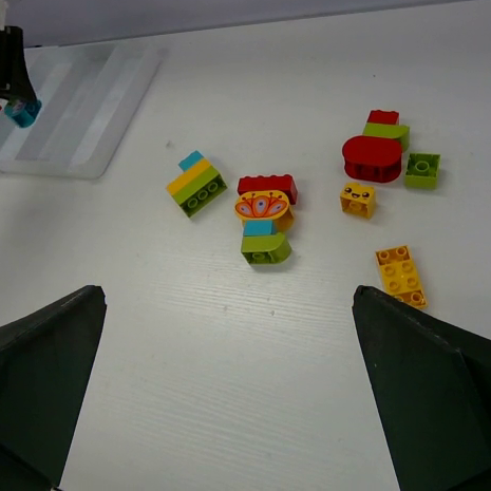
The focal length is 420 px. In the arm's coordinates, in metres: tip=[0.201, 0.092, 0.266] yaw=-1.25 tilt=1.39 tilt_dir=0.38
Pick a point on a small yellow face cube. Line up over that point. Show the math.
Small yellow face cube: pixel (358, 197)
Going straight down, the gripper lands at: (327, 403)
Error right in the image ≈ 0.057 m
Error up in the image ≈ 0.191 m
Image right, in the arm's axes = (cos(yaw), sin(yaw)) = (cos(-1.25), sin(-1.25)) = (0.315, -0.949)
Image up, in the arm's axes = (-sin(yaw), cos(yaw)) = (0.949, 0.315)
Move = error right * image right + error up * image up = 0.057 * (0.315, -0.949) + 0.191 * (0.949, 0.315) = (0.199, 0.006) m
Target = tip + move = (0.201, 0.092) + (0.199, 0.006) = (0.400, 0.098) m
Distance to move = sqrt(0.199^2 + 0.006^2) = 0.199 m
Lined up to begin with (within 0.02 m)? 0.199 >= 0.02, so no
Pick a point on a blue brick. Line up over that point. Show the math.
Blue brick: pixel (255, 227)
Going straight down, the gripper lands at: (327, 403)
Error right in the image ≈ -0.053 m
Error up in the image ≈ 0.177 m
Image right, in the arm's axes = (cos(yaw), sin(yaw)) = (cos(-1.25), sin(-1.25)) = (0.315, -0.949)
Image up, in the arm's axes = (-sin(yaw), cos(yaw)) = (0.949, 0.315)
Move = error right * image right + error up * image up = -0.053 * (0.315, -0.949) + 0.177 * (0.949, 0.315) = (0.151, 0.106) m
Target = tip + move = (0.201, 0.092) + (0.151, 0.106) = (0.352, 0.198) m
Distance to move = sqrt(0.151^2 + 0.106^2) = 0.184 m
Lined up to begin with (within 0.02 m)? 0.184 >= 0.02, so no
